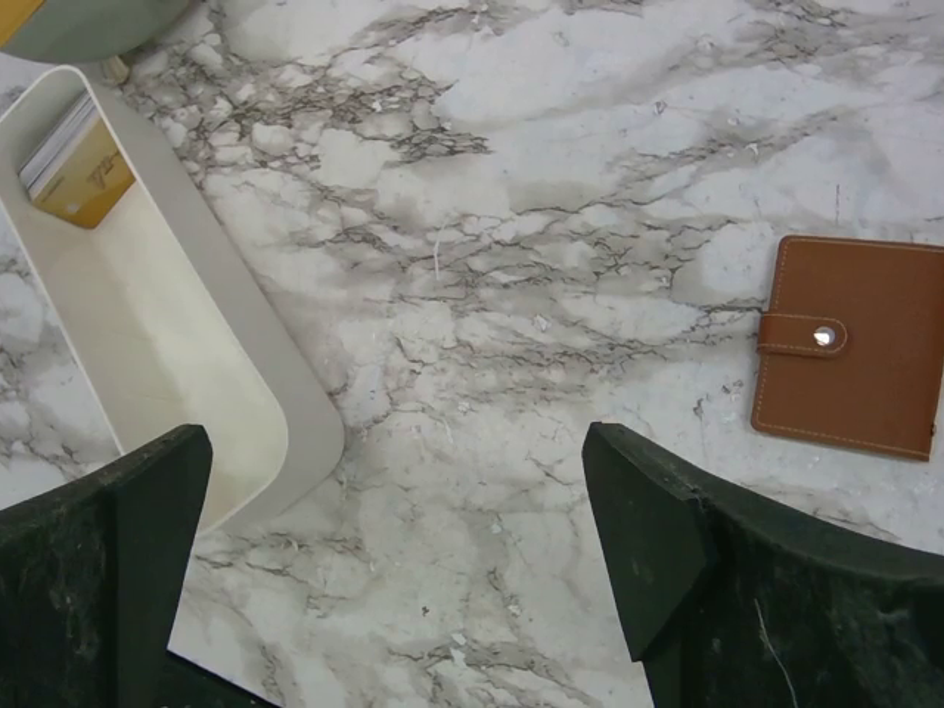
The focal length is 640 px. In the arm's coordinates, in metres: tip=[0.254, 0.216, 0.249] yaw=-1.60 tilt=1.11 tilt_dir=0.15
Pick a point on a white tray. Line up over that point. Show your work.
White tray: at (189, 357)
Going straight down, the gripper lands at: (551, 464)
Offset right in the picture ≈ -0.255 m
Offset up in the picture ≈ 0.082 m
Picture right, in the arm's axes = (cos(yaw), sin(yaw)) = (cos(-1.60), sin(-1.60)) = (-0.029, -1.000)
Picture up, in the arm's axes = (-sin(yaw), cos(yaw)) = (1.000, -0.029)
Move = offset right × picture right + offset up × picture up = -0.255 × (-0.029, -1.000) + 0.082 × (1.000, -0.029) = (0.089, 0.253) m
New position = tip + move = (0.254, 0.216) + (0.089, 0.253) = (0.343, 0.469) m
Distance to move = √(0.089² + 0.253²) = 0.268 m
Already lined up (within 0.02 m)? 0.268 ≥ 0.02, so no
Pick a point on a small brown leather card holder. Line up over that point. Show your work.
Small brown leather card holder: at (853, 320)
Going straight down, the gripper lands at: (551, 464)
Offset right in the picture ≈ 0.155 m
Offset up in the picture ≈ 0.067 m
Picture right, in the arm's axes = (cos(yaw), sin(yaw)) = (cos(-1.60), sin(-1.60)) = (-0.029, -1.000)
Picture up, in the arm's axes = (-sin(yaw), cos(yaw)) = (1.000, -0.029)
Move = offset right × picture right + offset up × picture up = 0.155 × (-0.029, -1.000) + 0.067 × (1.000, -0.029) = (0.063, -0.157) m
New position = tip + move = (0.254, 0.216) + (0.063, -0.157) = (0.317, 0.059) m
Distance to move = √(0.063² + (-0.157)²) = 0.169 m
Already lined up (within 0.02 m)? 0.169 ≥ 0.02, so no
